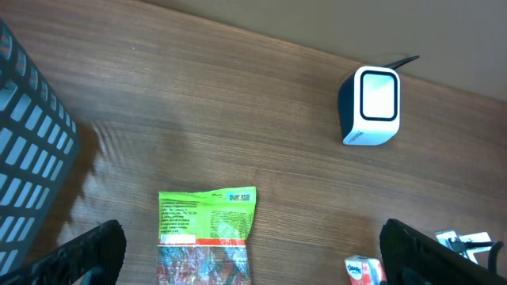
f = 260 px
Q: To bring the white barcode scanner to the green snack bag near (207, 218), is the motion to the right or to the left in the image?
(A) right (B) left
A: B
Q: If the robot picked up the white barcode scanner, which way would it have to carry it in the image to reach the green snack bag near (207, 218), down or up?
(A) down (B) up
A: A
